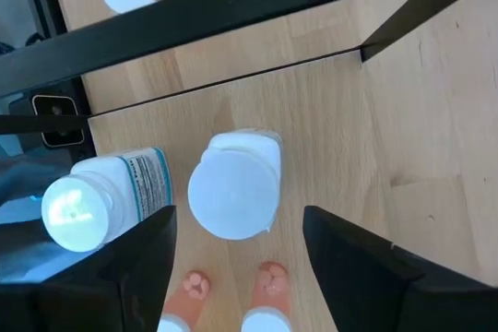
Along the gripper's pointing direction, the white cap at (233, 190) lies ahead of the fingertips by 18 millimetres.
